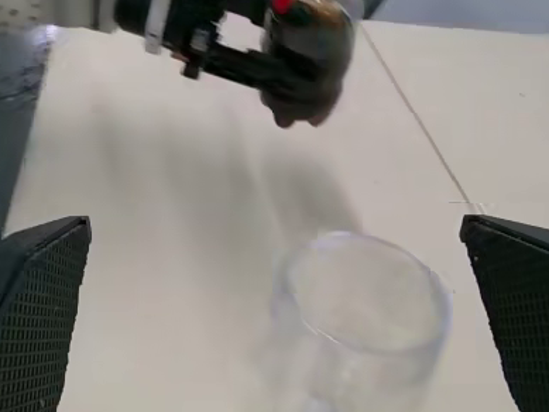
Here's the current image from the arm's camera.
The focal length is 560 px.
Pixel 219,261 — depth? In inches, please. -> 16.3 in
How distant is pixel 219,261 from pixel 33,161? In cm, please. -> 18.5 cm
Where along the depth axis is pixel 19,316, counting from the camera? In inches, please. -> 2.7 in
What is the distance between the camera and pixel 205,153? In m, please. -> 0.499 m
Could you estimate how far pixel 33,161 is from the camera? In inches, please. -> 17.9 in
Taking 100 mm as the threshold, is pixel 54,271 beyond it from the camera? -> No
